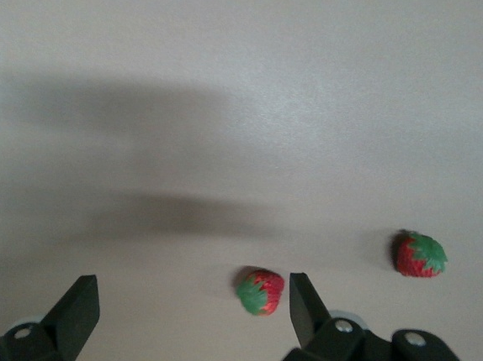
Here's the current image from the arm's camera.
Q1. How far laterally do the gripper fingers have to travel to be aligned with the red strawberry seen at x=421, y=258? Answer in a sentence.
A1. Lining my fingers up with the red strawberry seen at x=421, y=258 takes a sideways move of 6.3 in right.

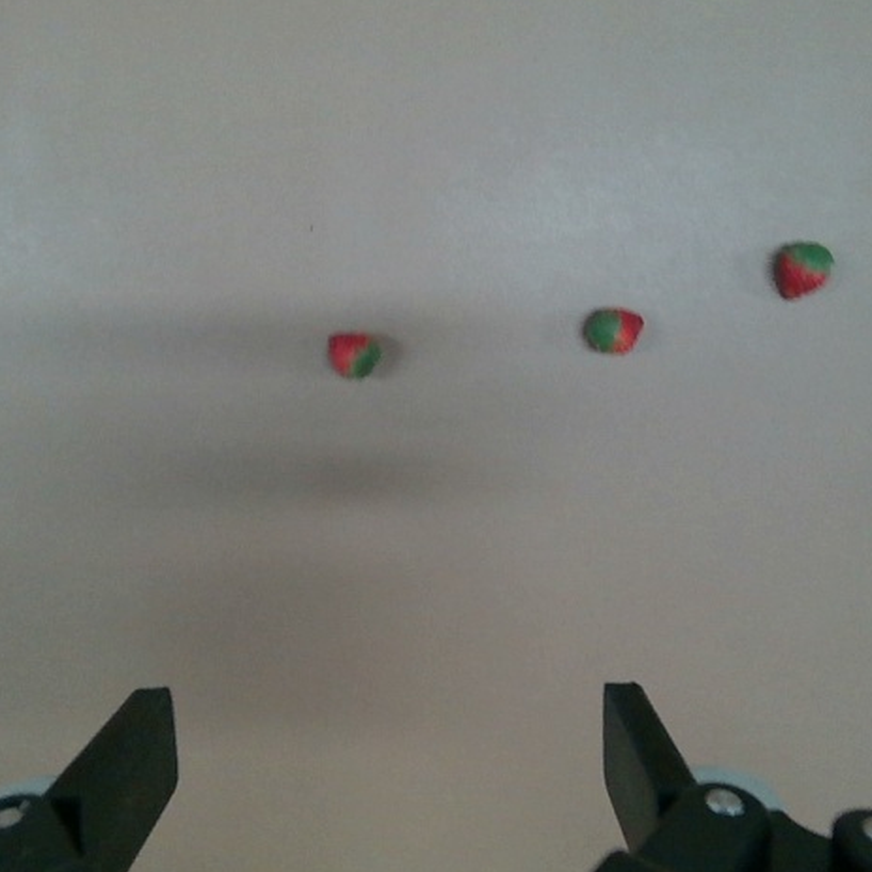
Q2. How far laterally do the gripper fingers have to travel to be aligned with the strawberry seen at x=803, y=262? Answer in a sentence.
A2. Lining my fingers up with the strawberry seen at x=803, y=262 takes a sideways move of 9.6 in right.

